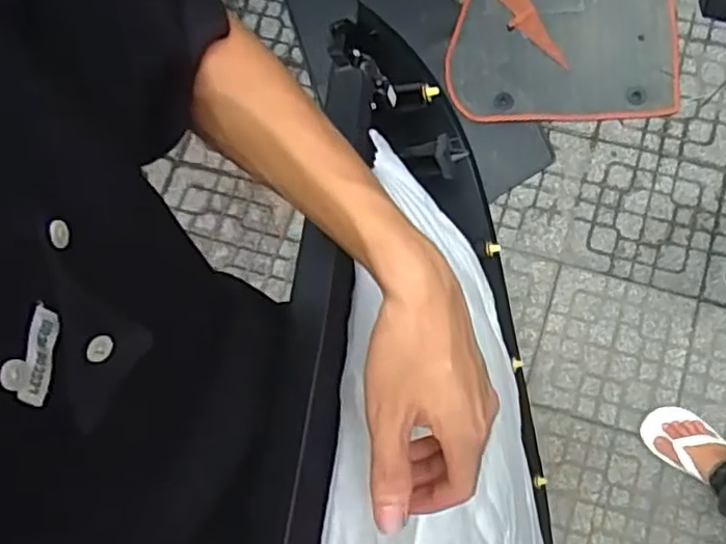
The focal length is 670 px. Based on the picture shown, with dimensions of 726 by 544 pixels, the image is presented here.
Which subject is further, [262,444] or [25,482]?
[262,444]

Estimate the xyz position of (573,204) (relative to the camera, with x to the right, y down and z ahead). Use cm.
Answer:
(46.3, -14.9, 140.5)

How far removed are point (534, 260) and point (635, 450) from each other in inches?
17.23

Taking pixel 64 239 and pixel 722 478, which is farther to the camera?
pixel 722 478

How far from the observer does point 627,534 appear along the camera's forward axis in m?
1.232

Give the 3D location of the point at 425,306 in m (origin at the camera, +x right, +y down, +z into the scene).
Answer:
(0.036, 0.018, 0.369)

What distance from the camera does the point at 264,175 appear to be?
42.8 centimetres

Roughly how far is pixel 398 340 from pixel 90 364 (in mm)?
141

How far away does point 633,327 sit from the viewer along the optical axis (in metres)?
1.309

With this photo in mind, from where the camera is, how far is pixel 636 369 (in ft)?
4.243

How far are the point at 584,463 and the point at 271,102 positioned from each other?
1113 mm

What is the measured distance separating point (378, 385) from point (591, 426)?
1.054 meters

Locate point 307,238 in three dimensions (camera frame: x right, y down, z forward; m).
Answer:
(-0.031, -0.023, 0.454)

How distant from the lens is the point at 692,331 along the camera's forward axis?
1271 mm

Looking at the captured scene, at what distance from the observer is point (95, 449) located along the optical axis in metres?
0.397

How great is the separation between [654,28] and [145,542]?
1463 mm

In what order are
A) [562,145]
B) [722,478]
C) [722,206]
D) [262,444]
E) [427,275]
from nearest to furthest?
[427,275] → [262,444] → [722,478] → [722,206] → [562,145]

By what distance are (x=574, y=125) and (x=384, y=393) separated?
1213 millimetres

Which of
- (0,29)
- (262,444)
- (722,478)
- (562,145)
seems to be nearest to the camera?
(0,29)

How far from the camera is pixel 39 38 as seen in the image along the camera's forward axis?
11.97 inches

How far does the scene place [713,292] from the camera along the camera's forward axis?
50.16 inches

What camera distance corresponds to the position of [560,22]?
150.5 cm
